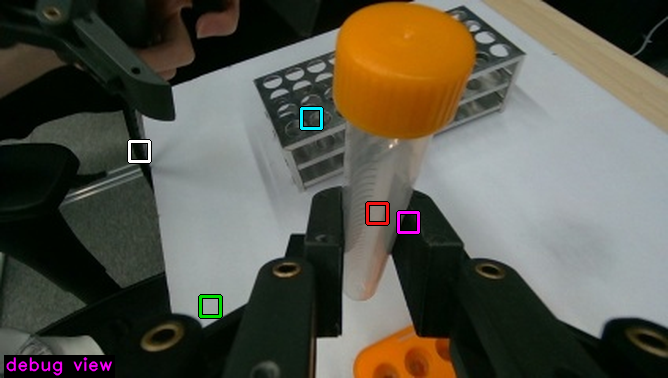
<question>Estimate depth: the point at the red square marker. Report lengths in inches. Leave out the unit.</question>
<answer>3.0</answer>
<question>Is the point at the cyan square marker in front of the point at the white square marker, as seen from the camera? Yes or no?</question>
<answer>yes</answer>
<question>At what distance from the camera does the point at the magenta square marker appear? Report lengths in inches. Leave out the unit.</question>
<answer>3.4</answer>
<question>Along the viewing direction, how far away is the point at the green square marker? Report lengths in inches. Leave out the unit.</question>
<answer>11.8</answer>
